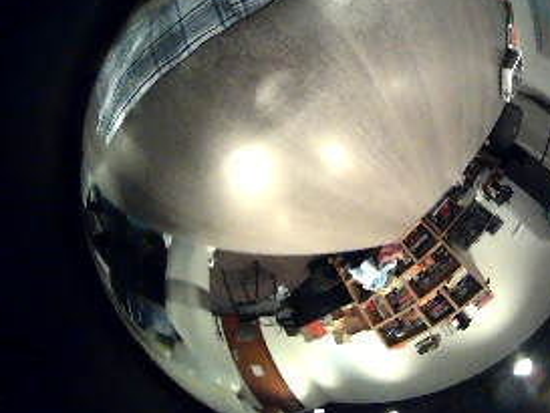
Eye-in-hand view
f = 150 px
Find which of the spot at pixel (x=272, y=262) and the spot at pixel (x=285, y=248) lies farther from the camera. The spot at pixel (x=272, y=262).
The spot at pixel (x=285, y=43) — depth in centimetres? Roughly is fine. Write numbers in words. Eight centimetres.
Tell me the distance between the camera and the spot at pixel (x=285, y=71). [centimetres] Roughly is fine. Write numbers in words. Ten centimetres.
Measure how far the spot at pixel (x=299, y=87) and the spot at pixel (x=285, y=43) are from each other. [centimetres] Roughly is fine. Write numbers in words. Four centimetres.
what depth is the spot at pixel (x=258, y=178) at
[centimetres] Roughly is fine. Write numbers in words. Eighteen centimetres.
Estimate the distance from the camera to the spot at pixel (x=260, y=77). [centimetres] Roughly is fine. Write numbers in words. Ten centimetres.
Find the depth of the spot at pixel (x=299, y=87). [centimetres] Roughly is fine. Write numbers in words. Eleven centimetres.
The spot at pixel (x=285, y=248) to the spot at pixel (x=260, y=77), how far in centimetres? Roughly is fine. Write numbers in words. Twenty-six centimetres.
